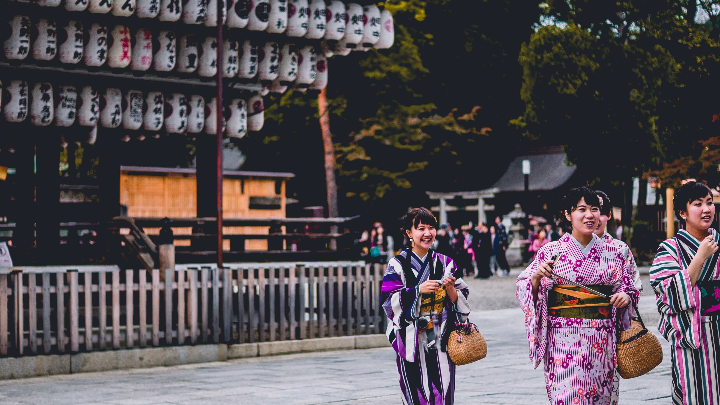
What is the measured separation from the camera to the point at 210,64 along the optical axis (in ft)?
39.0

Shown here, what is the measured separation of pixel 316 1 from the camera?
12344 millimetres

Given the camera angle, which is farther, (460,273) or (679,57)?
(679,57)

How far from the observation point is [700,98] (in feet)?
72.0

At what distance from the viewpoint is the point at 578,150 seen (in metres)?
25.6

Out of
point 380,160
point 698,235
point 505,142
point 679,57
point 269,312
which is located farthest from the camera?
point 505,142

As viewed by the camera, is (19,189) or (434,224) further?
(19,189)

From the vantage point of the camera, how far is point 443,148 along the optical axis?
97.3 ft

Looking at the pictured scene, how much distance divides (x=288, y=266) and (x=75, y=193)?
23.2 feet

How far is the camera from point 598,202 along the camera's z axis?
4.60 metres

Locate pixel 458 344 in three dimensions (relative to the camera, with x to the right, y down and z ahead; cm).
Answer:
(55, 79, 464)

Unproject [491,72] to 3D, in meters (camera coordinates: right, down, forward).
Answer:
(5.14, -5.09, 32.50)

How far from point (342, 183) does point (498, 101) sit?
7.74 m

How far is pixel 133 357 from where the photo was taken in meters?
9.12

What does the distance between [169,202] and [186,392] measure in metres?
11.5

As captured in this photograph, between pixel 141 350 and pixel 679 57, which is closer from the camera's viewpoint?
pixel 141 350

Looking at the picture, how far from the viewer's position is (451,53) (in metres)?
31.9

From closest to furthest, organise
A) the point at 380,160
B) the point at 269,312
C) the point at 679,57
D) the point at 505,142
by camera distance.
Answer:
the point at 269,312 < the point at 679,57 < the point at 380,160 < the point at 505,142

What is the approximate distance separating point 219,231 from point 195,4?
3.10 meters

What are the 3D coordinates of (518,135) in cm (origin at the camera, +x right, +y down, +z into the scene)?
(660, -281, 3475)

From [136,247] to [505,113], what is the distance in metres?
24.7

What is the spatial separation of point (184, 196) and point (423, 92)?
14391 millimetres

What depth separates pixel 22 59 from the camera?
10.3 metres
